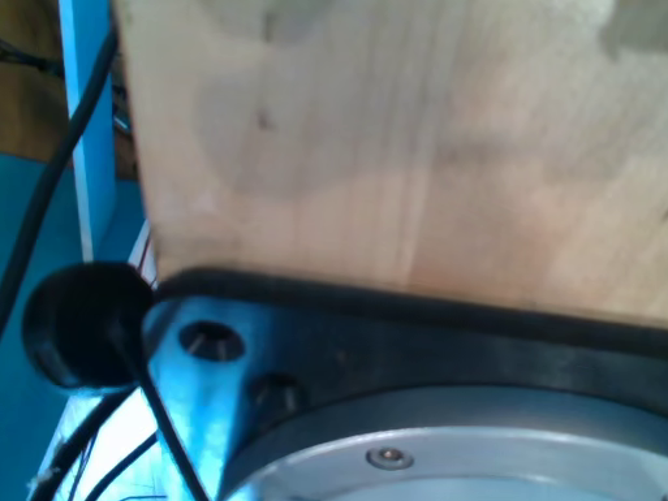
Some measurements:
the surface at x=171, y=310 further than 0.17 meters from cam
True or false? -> False
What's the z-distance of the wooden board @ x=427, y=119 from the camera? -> About 0.102 meters
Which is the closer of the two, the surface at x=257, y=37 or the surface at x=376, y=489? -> The surface at x=257, y=37
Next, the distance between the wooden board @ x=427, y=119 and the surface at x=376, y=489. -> About 0.073 meters
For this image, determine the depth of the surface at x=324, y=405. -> About 0.143 meters
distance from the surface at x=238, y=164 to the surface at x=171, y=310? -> About 0.032 meters
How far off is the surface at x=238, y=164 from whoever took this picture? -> About 0.111 meters
